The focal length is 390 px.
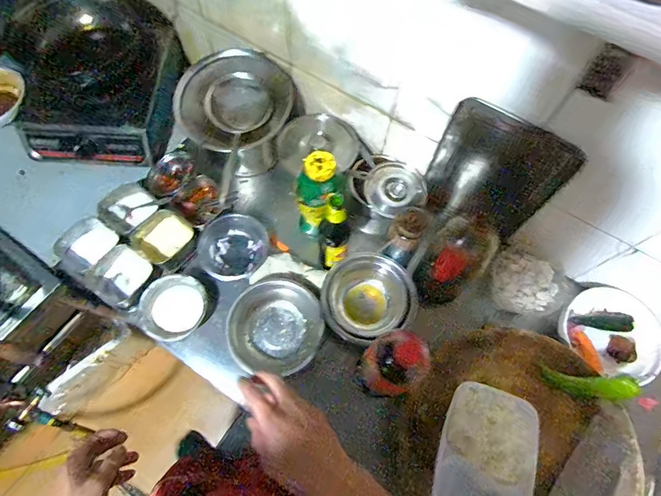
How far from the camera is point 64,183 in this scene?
1010 mm

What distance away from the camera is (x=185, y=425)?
1.52 meters

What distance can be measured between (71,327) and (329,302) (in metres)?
0.82

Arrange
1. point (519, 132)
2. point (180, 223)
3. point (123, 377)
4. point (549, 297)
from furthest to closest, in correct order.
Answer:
point (123, 377)
point (180, 223)
point (549, 297)
point (519, 132)

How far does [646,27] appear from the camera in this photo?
28.2 centimetres

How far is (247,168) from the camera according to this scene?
0.95 metres

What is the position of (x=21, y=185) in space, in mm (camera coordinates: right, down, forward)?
(-788, -160, 999)

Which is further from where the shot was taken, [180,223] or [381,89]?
[180,223]

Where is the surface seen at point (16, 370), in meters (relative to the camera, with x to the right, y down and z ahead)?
(-0.836, 0.325, 1.044)

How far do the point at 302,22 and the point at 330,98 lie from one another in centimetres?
14.9

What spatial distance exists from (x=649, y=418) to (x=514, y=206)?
1.685ft

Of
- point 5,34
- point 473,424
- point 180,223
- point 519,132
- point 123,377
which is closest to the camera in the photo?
point 473,424

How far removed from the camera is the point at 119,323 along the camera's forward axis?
142.4 centimetres

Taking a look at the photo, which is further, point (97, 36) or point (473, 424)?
point (97, 36)

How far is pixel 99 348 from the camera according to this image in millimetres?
1409

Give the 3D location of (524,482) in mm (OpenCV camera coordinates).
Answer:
(297, 359, 604)

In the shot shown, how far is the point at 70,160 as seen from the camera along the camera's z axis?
974 millimetres

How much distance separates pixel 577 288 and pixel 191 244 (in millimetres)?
804

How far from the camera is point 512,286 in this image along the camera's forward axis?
0.81 meters

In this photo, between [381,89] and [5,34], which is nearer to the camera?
[381,89]

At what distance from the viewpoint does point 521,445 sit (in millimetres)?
621

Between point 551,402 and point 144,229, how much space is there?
2.834 feet

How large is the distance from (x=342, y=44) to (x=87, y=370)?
1.39m
